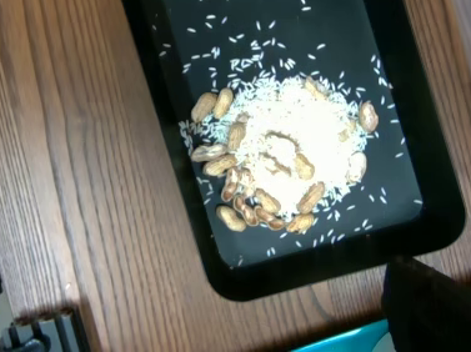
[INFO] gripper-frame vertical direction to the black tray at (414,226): down
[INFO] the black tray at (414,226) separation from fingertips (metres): 0.284
